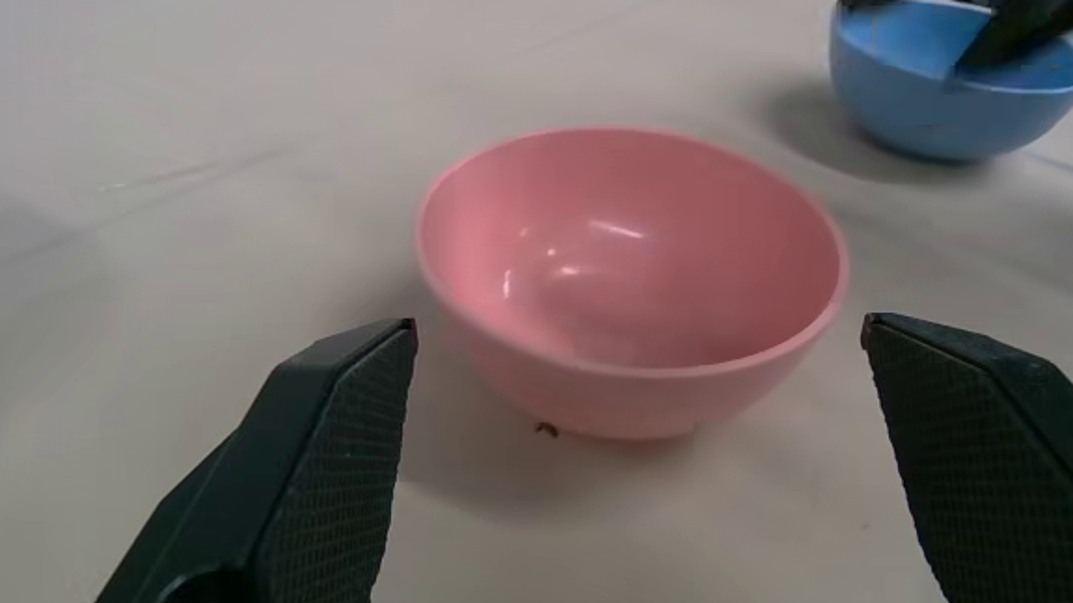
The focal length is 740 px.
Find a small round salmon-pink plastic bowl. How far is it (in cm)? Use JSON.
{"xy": [634, 281], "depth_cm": 27.5}
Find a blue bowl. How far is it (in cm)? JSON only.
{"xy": [874, 64], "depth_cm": 36.3}
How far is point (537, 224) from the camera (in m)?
0.277
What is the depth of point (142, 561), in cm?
5.7
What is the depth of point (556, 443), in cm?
23.3
